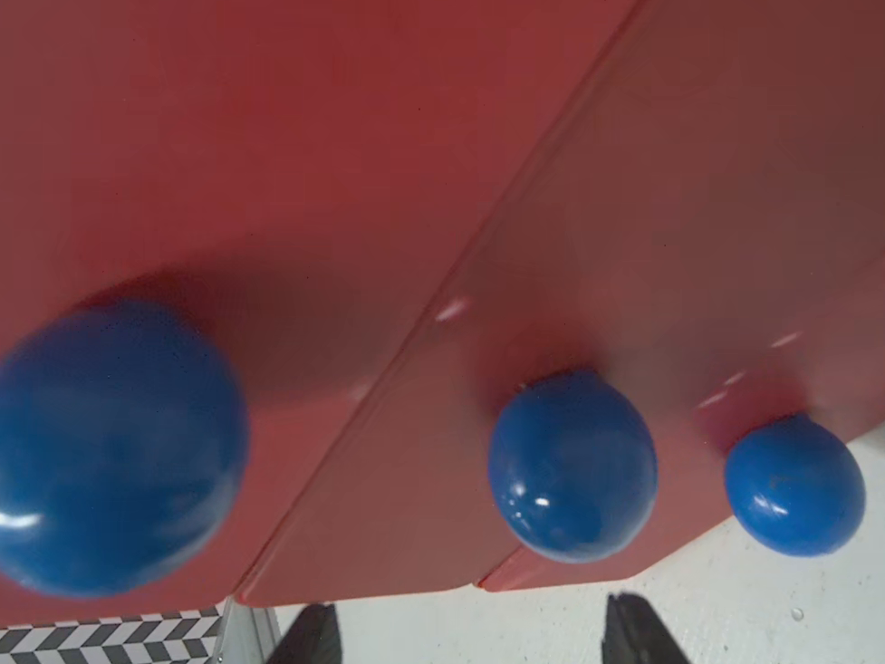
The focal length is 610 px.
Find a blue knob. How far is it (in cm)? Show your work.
Location: (97, 469)
Endpoints: (4, 356), (197, 550)
Span in the image = √((197 - 4)² + (550 - 356)²) = 274 px
Real span ≈ 2.9 cm
Distance = focal length × real span / span in the image = 610 × 2.9 / 274 = 6.5 cm
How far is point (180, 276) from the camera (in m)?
0.070
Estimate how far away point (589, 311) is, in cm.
9.8
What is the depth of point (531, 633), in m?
0.253
